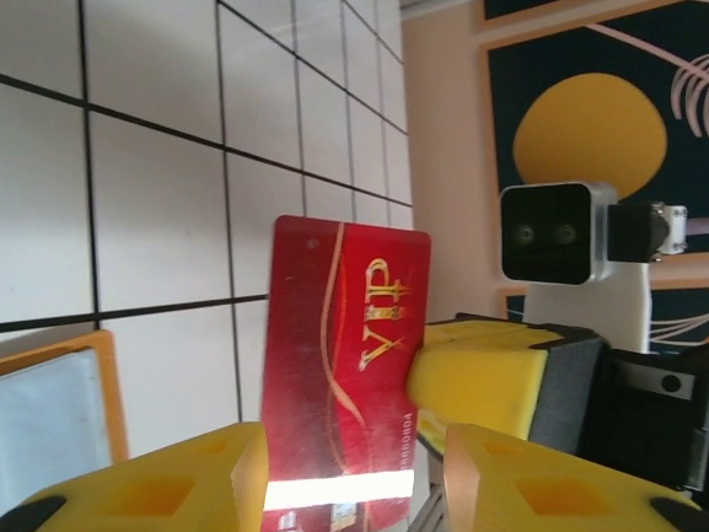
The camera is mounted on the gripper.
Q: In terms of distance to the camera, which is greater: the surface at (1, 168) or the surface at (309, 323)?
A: The surface at (1, 168)
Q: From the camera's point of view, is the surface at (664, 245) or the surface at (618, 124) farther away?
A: The surface at (618, 124)
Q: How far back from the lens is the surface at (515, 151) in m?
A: 0.672 m
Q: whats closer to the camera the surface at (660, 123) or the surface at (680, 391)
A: The surface at (680, 391)
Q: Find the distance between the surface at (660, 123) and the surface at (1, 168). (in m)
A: 0.684 m
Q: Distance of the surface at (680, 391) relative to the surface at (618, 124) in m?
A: 0.561 m
